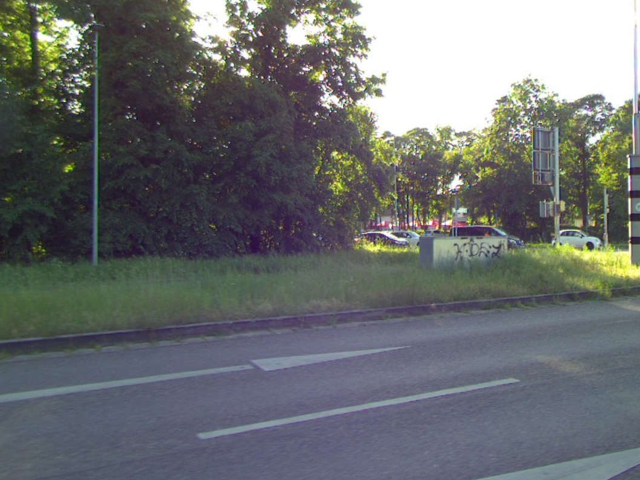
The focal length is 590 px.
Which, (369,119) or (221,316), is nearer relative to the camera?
(221,316)

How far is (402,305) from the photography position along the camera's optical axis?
919 centimetres

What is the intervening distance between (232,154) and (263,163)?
151 cm

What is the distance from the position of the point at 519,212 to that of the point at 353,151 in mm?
39132

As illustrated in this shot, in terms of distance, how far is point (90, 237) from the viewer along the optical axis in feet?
73.9

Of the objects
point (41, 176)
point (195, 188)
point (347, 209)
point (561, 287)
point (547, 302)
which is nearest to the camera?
point (547, 302)

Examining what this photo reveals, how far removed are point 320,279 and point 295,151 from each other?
17.5 m

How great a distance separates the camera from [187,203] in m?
24.6

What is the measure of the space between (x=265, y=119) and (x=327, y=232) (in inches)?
255

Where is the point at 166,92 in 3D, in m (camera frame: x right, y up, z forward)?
(-6.20, 5.80, 24.57)

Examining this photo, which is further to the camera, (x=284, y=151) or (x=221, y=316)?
(x=284, y=151)

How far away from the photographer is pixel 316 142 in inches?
1278

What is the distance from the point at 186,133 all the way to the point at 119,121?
2846mm

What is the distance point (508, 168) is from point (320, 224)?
1475 inches

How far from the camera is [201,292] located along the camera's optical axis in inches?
325

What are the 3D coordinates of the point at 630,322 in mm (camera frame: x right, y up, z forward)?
(4416, -1134, 8172)

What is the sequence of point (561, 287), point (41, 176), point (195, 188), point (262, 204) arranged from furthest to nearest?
point (262, 204), point (195, 188), point (41, 176), point (561, 287)

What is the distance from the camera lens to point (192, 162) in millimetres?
25113

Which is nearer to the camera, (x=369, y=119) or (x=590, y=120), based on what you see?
(x=369, y=119)

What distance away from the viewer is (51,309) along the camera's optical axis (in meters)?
7.70

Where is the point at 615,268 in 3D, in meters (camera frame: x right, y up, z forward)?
(7.07, -0.67, 13.71)

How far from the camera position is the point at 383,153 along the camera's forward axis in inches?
1422

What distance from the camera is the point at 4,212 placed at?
2066 cm
